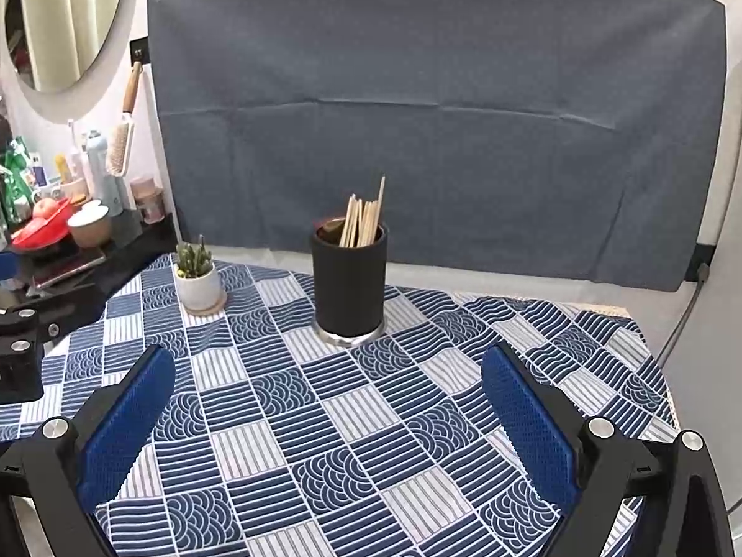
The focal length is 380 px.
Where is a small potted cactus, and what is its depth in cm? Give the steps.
Location: (198, 282)
Opposite edges: (184, 242), (207, 311)
Size in pixels = √((207 - 184)² + (311 - 242)²) = 73 px
True size ≈ 12.4 cm
Distance = focal length × true size / size in pixels = 380 × 12.4 / 73 = 64.5 cm
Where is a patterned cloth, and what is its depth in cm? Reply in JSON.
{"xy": [301, 473], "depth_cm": 36.7}
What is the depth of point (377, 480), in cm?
35.3
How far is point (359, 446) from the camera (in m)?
0.397
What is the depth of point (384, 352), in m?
0.540
